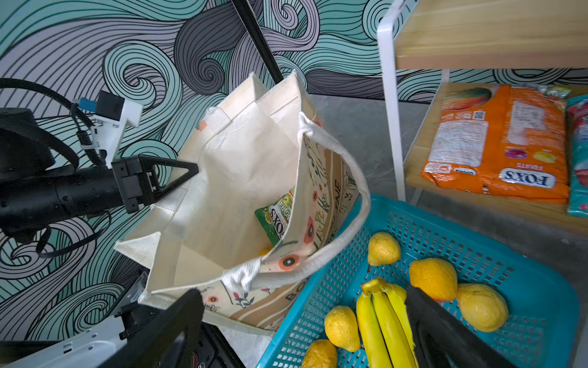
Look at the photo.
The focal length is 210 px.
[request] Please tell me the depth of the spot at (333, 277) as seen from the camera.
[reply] about 355 millimeters
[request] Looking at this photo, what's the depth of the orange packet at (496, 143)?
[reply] about 250 millimeters
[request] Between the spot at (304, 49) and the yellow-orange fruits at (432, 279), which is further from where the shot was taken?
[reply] the spot at (304, 49)
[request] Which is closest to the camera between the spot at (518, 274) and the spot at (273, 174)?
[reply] the spot at (518, 274)
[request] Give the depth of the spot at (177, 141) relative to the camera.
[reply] about 644 millimeters
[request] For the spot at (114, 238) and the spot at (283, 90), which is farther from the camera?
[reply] the spot at (114, 238)
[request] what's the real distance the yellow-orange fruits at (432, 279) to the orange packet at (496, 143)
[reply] about 191 millimeters
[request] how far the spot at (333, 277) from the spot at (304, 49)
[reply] about 657 millimeters
